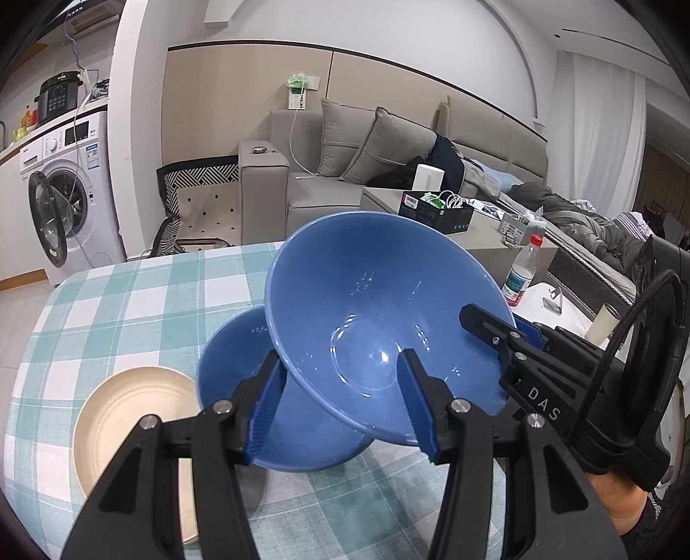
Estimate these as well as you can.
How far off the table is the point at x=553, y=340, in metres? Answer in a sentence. It's 0.186 metres up.
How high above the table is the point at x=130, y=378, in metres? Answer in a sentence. Its height is 0.035 metres.
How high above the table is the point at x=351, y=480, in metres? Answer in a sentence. Its height is 0.000 metres.
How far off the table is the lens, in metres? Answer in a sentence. It's 0.283 metres up.
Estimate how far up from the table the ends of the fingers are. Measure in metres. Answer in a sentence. The tips are 0.177 metres up.
